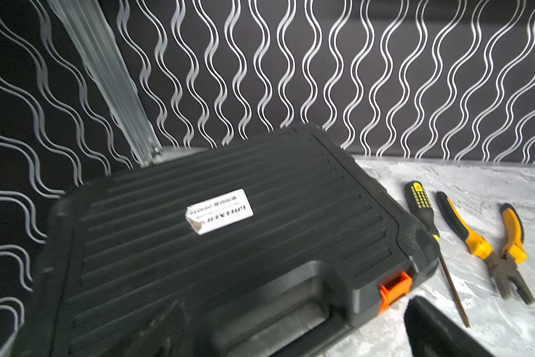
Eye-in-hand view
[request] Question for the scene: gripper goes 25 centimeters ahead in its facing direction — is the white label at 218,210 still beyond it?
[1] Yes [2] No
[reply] [2] No
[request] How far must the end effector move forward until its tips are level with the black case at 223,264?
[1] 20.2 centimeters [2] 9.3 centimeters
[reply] [2] 9.3 centimeters
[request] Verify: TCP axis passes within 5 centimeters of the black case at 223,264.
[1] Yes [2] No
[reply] [2] No
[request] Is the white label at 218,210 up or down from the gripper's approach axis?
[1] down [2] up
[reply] [1] down
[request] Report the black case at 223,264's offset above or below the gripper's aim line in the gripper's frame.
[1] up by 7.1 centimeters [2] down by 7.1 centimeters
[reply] [2] down by 7.1 centimeters
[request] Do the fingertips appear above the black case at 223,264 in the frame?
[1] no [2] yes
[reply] [1] no
